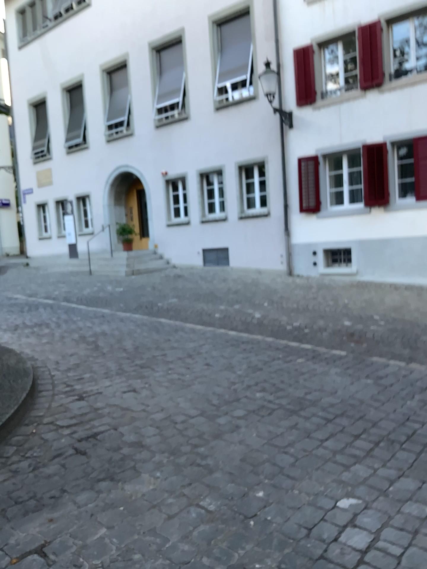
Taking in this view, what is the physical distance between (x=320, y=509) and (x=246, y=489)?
374 millimetres

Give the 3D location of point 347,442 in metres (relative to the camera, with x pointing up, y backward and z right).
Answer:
(-1.03, -3.00, 0.84)

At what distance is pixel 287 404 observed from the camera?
367 centimetres

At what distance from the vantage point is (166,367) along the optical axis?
4684 mm

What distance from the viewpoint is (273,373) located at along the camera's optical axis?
455 cm

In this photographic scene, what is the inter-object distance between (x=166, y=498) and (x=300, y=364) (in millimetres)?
2802

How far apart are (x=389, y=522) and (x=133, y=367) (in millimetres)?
2940

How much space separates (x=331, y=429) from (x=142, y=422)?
4.17ft

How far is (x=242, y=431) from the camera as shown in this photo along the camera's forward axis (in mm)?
3145

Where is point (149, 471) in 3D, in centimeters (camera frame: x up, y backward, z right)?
(-104, -258, -34)

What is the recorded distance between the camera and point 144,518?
2170 millimetres

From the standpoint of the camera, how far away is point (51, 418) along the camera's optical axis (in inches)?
129

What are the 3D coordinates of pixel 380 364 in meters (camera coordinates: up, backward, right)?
(-0.87, -4.82, 1.68)

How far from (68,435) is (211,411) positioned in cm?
102

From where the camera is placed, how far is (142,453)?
279 cm

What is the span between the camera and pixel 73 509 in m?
2.23

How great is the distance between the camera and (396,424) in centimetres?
330
